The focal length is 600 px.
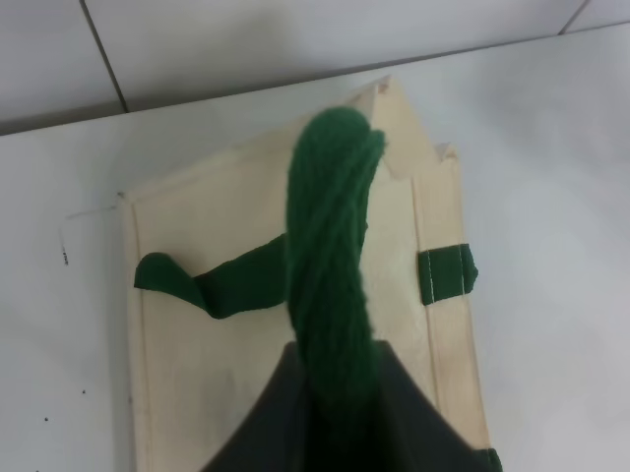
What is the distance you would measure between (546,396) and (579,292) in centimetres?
8.2

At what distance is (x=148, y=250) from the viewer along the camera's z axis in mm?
440

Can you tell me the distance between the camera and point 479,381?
42.3 centimetres

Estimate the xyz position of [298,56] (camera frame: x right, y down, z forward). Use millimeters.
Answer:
(-17, -145, 472)

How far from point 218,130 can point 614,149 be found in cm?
31.7

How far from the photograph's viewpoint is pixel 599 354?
17.25 inches

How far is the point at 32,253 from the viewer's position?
438mm

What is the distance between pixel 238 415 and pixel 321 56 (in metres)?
0.281

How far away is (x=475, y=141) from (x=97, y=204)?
29.4cm

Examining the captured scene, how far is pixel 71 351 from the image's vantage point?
1.389 ft

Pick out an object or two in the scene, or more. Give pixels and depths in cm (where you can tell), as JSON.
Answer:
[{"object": "twisted green handle", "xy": [330, 266]}, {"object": "cream bag", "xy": [208, 325], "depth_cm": 42.1}]

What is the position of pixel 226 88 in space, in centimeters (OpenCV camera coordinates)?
(-7.8, -12.7, 50.0)

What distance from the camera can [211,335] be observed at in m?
0.419

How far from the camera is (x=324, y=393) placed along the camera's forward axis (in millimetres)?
90

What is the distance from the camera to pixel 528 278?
1.468ft
